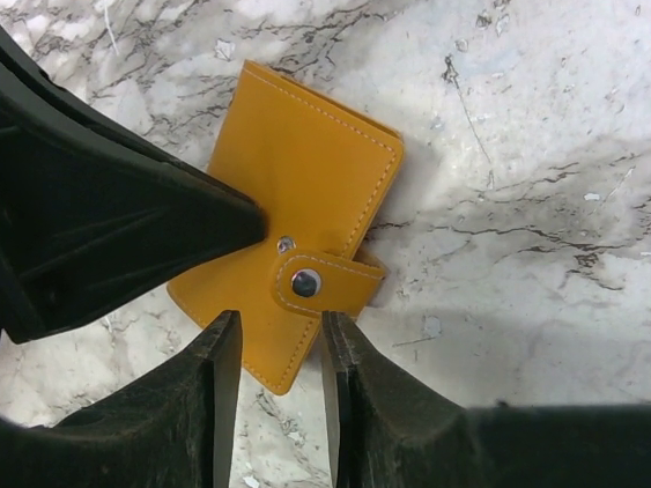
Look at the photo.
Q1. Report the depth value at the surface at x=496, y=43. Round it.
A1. About 0.16 m.

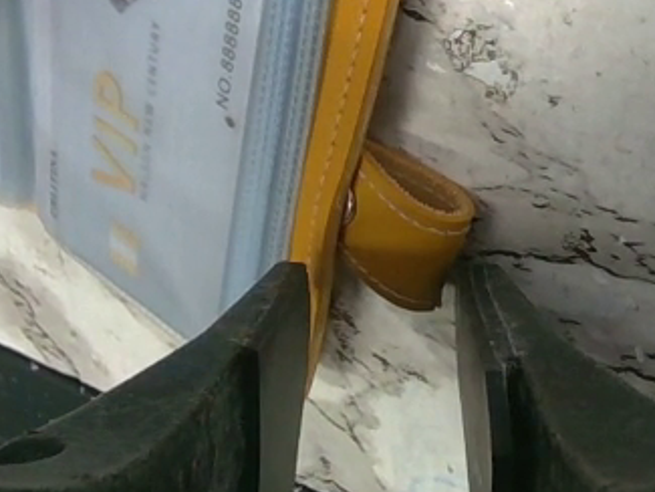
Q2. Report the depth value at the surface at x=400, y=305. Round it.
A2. About 0.15 m.

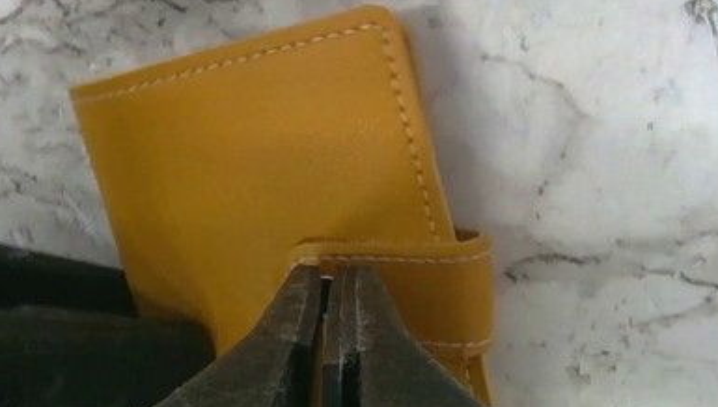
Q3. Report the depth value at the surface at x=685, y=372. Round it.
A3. About 0.16 m.

